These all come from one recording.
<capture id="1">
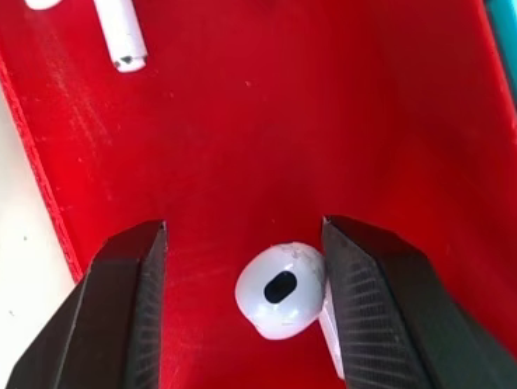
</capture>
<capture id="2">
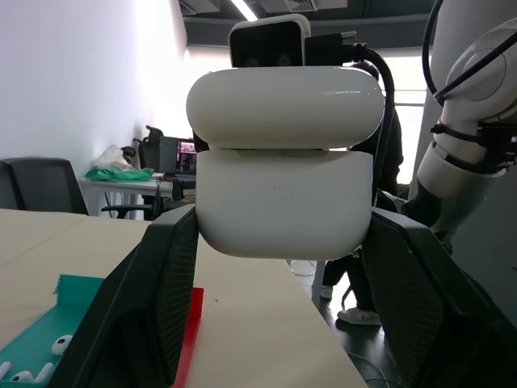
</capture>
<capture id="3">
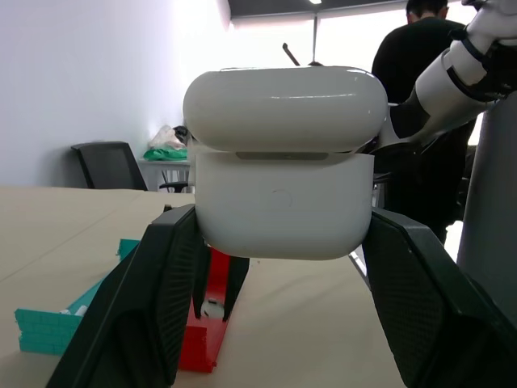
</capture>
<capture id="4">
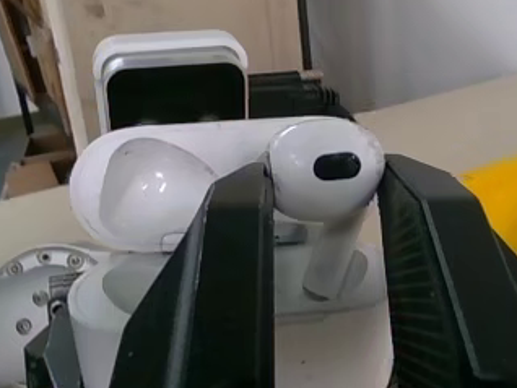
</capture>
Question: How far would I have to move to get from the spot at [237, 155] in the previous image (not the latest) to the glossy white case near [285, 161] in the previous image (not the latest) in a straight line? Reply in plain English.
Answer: 1.3 cm or so.

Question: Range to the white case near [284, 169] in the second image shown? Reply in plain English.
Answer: Around 8.8 cm.

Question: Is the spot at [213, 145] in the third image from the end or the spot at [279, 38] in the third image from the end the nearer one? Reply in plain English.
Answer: That's the spot at [213, 145] in the third image from the end.

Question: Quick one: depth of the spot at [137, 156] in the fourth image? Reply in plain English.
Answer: Around 11.2 cm.

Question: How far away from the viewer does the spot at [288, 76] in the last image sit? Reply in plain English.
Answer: I'd say 22.3 cm.

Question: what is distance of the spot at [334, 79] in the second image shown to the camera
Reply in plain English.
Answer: About 7.7 cm.

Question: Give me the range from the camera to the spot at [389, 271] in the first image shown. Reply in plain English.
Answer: About 7.4 cm.

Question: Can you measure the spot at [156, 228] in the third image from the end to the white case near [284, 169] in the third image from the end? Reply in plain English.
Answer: About 3.7 cm.

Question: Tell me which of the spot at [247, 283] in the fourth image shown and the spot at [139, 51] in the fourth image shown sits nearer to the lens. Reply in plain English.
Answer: The spot at [247, 283] in the fourth image shown is the nearer one.

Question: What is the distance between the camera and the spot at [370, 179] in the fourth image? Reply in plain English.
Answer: Around 9.3 cm.

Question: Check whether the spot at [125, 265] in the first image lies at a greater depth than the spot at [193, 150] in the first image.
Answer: No.

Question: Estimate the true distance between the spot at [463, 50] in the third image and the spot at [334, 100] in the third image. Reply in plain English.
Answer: Looks like 28.7 cm.

